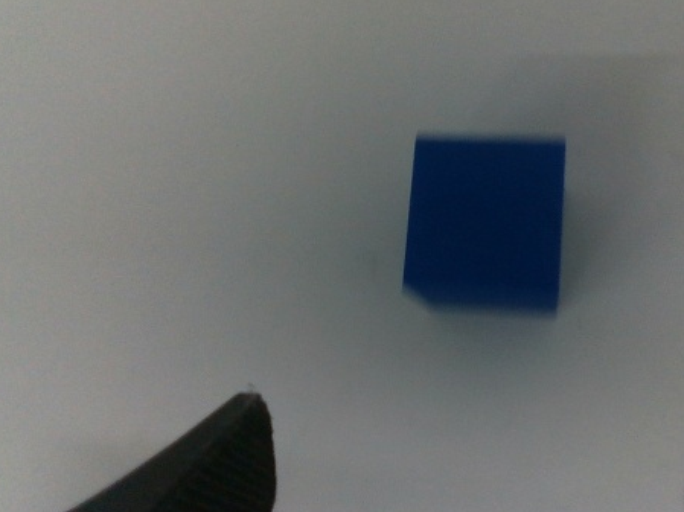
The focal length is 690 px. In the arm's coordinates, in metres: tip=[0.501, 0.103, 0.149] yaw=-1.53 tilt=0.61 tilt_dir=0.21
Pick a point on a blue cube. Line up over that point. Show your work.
Blue cube: at (488, 221)
Going straight down, the gripper lands at: (504, 450)
Gap right in the picture ≈ -0.001 m
Gap up in the picture ≈ 0.070 m
Picture right, in the arm's axes = (cos(yaw), sin(yaw)) = (cos(-1.53), sin(-1.53)) = (0.041, -0.999)
Picture up, in the arm's axes = (-sin(yaw), cos(yaw)) = (0.999, 0.041)
Move = gap right × picture right + gap up × picture up = -0.001 × (0.041, -0.999) + 0.070 × (0.999, 0.041) = (0.070, 0.004) m
Target = tip + move = (0.501, 0.103) + (0.070, 0.004) = (0.571, 0.107) m
Length of the move = √(0.070² + 0.004²) = 0.070 m
Lined up to begin with (within 0.02 m)? 0.070 ≥ 0.02, so no
